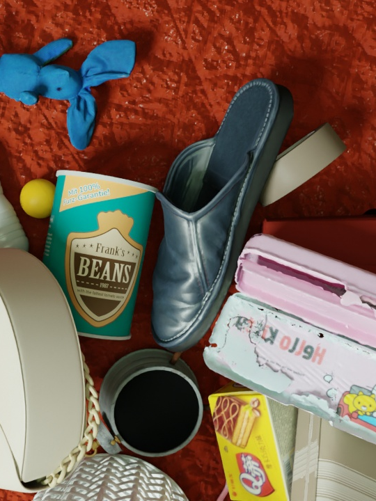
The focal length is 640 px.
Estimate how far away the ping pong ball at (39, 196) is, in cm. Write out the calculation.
Opposite edges: (37, 178), (37, 218)
Physical size parallel to the image plane: about 4.0 cm
Apparent size = 218 - 178 = 40 px
Depth = focal length * physical size / apparent size = 640 * 4.0 / 40 = 64.0 cm
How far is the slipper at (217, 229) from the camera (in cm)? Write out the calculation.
Opposite edges: (260, 77), (160, 346)
Physical size parallel to the image plane: about 26.6 cm
Apparent size = sqrt((260 - 160)^2 + (346 - 77)^2) = 287 px
Depth = focal length * physical size / apparent size = 640 * 26.6 / 287 = 59.3 cm
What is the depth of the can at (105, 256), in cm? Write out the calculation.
Opposite edges: (107, 175), (81, 336)
Physical size parallel to the image plane: about 15.7 cm
Apparent size = sqrt((107 - 81)^2 + (336 - 175)^2) = 163 px
Depth = focal length * physical size / apparent size = 640 * 15.7 / 163 = 61.6 cm
